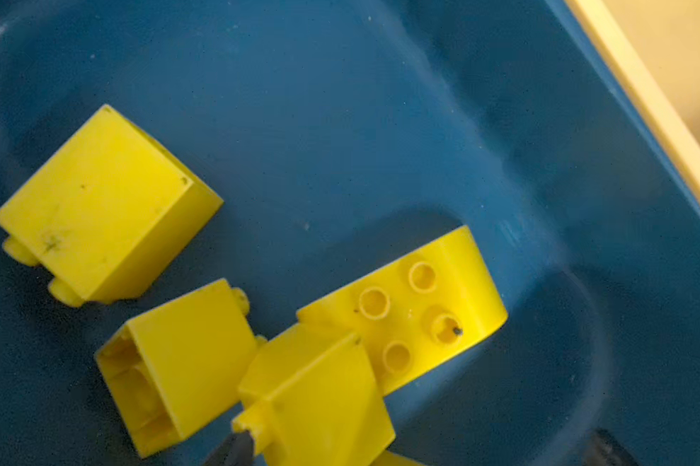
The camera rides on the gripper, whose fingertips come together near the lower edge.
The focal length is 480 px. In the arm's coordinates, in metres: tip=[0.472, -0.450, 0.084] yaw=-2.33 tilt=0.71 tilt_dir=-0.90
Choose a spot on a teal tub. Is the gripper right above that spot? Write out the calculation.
Teal tub: pixel (257, 23)
Spot straight below the gripper: (397, 421)
Error right in the picture ≈ -0.049 m
Error up in the picture ≈ 0.120 m
Picture right, in the arm's axes = (cos(yaw), sin(yaw)) = (cos(-2.33), sin(-2.33)) = (-0.688, -0.725)
Picture up, in the arm's axes = (-sin(yaw), cos(yaw)) = (0.725, -0.688)
Move = error right × picture right + error up × picture up = -0.049 × (-0.688, -0.725) + 0.120 × (0.725, -0.688) = (0.121, -0.047) m
Target = tip + move = (0.472, -0.450) + (0.121, -0.047) = (0.593, -0.497) m
Distance to move = √(0.121² + (-0.047)²) = 0.130 m
Lined up (within 0.02 m)? 0.130 ≥ 0.02, so no
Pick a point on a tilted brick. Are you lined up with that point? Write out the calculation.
Tilted brick: pixel (319, 412)
Spot straight below the gripper: (397, 421)
Error right in the picture ≈ -0.020 m
Error up in the picture ≈ 0.004 m
Picture right, in the arm's axes = (cos(yaw), sin(yaw)) = (cos(-2.33), sin(-2.33)) = (-0.688, -0.725)
Picture up, in the arm's axes = (-sin(yaw), cos(yaw)) = (0.725, -0.688)
Move = error right × picture right + error up × picture up = -0.020 × (-0.688, -0.725) + 0.004 × (0.725, -0.688) = (0.017, 0.012) m
Target = tip + move = (0.472, -0.450) + (0.017, 0.012) = (0.489, -0.438) m
Distance to move = √(0.017² + 0.012²) = 0.021 m
Lined up (within 0.02 m)? 0.021 ≥ 0.02, so no
